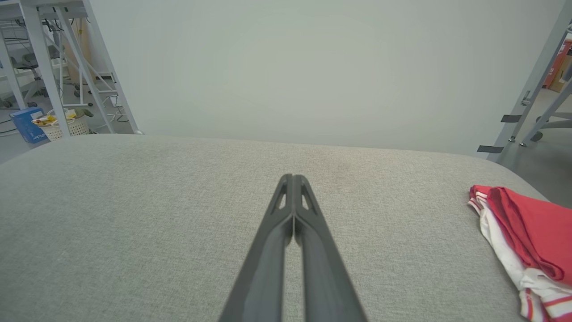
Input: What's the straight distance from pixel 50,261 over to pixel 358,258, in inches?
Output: Somewhere around 13.7 in.
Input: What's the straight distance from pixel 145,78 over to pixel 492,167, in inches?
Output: Somewhere around 37.3 in.
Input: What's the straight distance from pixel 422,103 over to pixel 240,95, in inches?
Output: Somewhere around 20.2 in.
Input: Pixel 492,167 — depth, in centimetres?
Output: About 40.4 cm.
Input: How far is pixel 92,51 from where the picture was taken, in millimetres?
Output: I'd say 2577 mm.
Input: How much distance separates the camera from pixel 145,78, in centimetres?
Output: About 71.2 cm.
